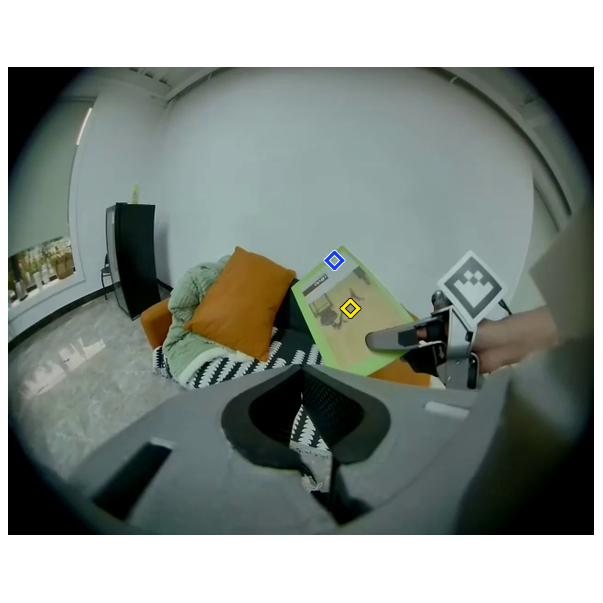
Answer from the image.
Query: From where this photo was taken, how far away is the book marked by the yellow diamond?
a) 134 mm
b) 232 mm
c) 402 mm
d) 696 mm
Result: b
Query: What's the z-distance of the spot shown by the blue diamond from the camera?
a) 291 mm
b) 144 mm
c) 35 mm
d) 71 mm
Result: a
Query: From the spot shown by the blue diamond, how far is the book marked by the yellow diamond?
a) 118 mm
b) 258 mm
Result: a
